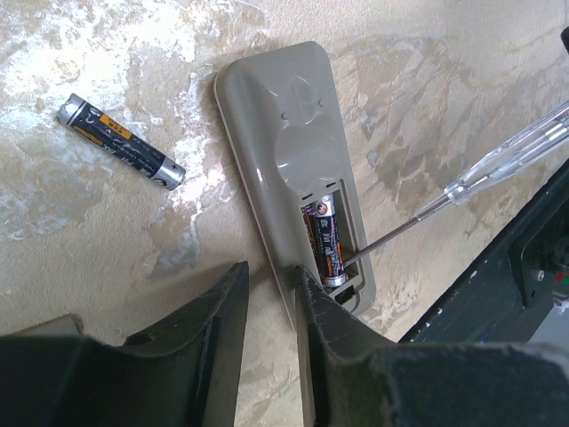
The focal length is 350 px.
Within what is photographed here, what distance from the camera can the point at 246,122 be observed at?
0.124 metres

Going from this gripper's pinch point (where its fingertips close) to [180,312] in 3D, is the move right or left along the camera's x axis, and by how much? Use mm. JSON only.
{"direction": "left", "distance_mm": 21}

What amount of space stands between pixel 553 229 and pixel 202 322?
12.81 inches

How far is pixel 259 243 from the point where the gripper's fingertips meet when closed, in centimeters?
1.6

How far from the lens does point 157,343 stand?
7.0 centimetres

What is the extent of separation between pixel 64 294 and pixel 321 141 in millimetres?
111

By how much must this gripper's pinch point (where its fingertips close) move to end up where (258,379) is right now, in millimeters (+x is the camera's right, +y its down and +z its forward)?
(-8, 57, 24)

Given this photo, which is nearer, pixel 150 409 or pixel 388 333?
pixel 150 409

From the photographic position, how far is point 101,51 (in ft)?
0.367

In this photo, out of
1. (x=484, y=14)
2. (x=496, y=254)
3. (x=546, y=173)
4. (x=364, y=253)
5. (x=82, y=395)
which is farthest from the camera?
(x=546, y=173)

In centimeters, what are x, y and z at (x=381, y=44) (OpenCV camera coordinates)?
(4.6, -8.7, 17.3)

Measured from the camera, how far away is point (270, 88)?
0.125 m

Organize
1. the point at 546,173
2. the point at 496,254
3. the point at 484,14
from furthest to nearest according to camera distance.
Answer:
the point at 546,173 > the point at 496,254 > the point at 484,14

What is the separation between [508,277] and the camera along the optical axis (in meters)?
0.284

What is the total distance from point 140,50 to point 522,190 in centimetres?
29.3

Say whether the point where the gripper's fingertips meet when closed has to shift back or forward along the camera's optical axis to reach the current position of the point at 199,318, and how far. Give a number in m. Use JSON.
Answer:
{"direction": "back", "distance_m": 0.060}

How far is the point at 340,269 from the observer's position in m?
0.160

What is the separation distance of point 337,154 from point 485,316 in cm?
21.1

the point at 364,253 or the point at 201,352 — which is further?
the point at 364,253

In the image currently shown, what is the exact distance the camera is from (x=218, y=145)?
5.45 inches

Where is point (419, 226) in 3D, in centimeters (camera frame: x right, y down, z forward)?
(8.1, 0.6, 21.7)

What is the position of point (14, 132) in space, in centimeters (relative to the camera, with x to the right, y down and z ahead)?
(-8.4, -2.5, 10.4)

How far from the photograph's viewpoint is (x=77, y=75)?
0.109 metres

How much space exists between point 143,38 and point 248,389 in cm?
15.7

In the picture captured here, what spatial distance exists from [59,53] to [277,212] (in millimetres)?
89

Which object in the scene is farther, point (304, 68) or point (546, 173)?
point (546, 173)

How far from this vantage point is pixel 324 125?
143mm
